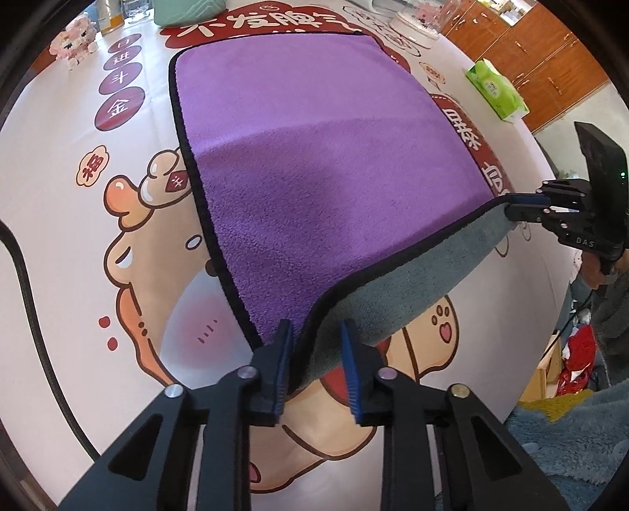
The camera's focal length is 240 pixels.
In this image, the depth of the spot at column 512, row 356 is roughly 18.8 cm.
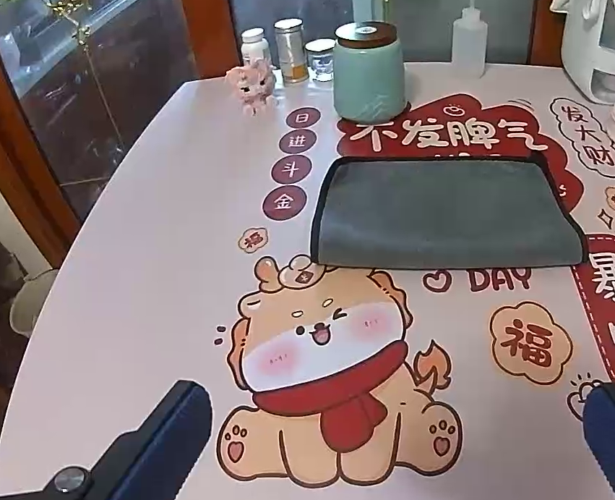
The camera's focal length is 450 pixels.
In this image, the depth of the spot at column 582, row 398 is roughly 32.4 cm.
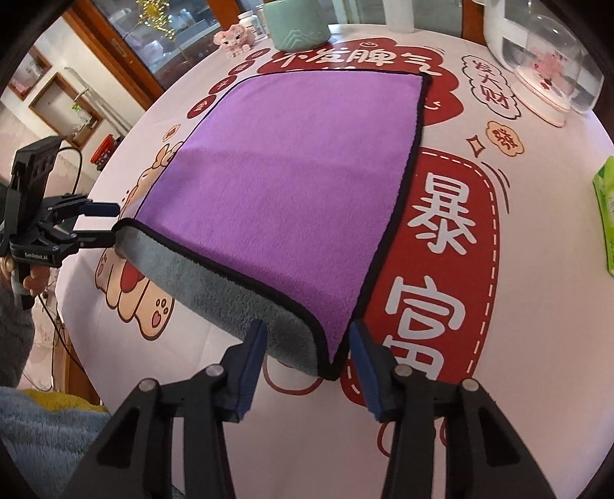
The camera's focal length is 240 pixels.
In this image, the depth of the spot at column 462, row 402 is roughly 5.6 cm.
